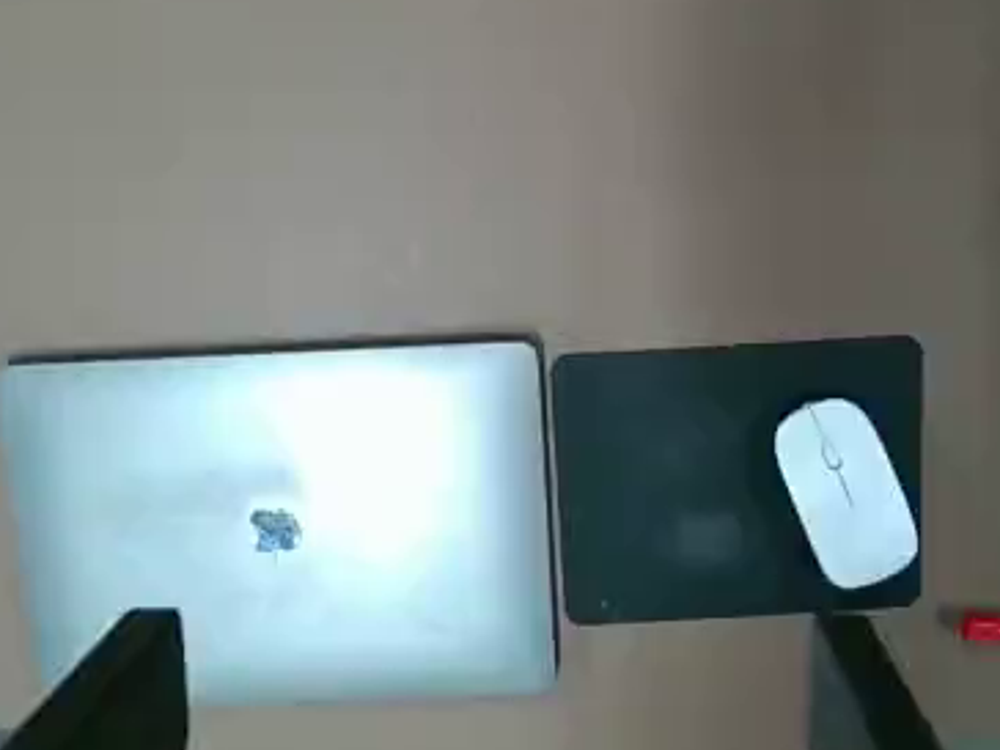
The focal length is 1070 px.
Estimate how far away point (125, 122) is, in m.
0.57
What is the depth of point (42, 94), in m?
0.57
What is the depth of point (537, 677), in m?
0.62
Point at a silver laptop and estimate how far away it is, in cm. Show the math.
Location: (333, 506)
Opposite edges: (20, 537), (547, 516)
Apparent size = √((547 - 20)² + (537 - 516)²) = 527 px
Real size ≈ 30.3 cm
Distance = focal length · real size / apparent size = 1070 · 30.3 / 527 = 61.5 cm
